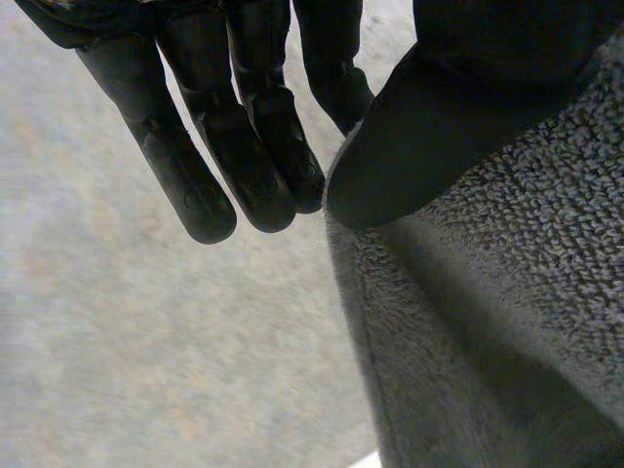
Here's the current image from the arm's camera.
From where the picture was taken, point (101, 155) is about 511 mm away.
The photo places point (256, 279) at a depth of 522 mm.
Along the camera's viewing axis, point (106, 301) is 488 mm out.
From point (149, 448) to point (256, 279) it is 247 mm.
